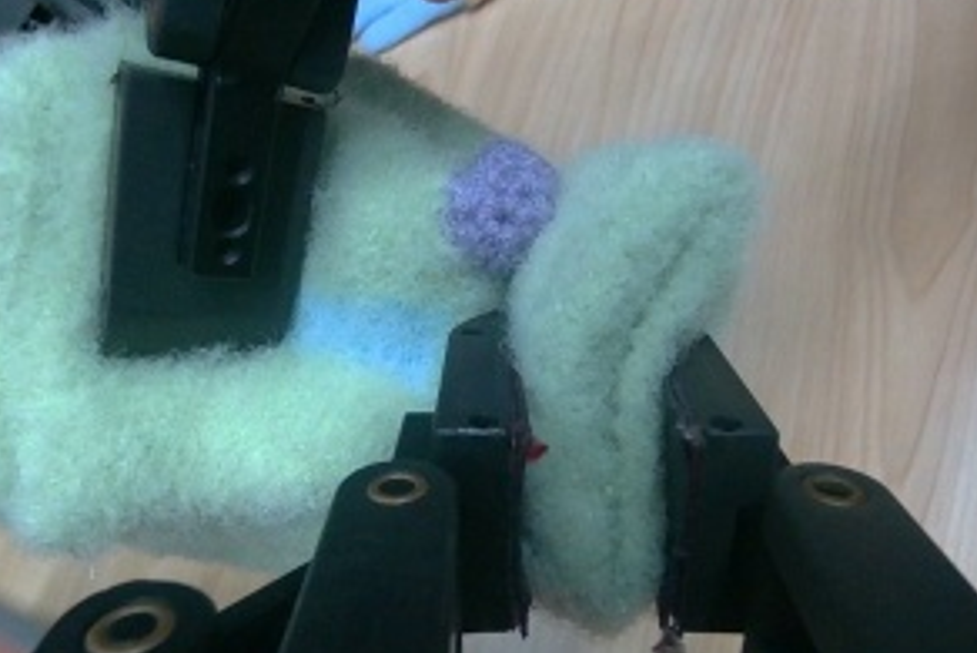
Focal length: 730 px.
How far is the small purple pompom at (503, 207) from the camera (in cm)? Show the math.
True size ≈ 1.4 cm
Opposite edges: (454, 174), (537, 230)
Apparent size = √((537 − 454)² + (230 − 174)²) = 100 px
Distance from the camera = focal length × true size / apparent size = 730 × 1.4 / 100 = 10.2 cm
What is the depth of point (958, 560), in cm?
18.7
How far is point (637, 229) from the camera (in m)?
0.09
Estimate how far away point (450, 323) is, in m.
0.10
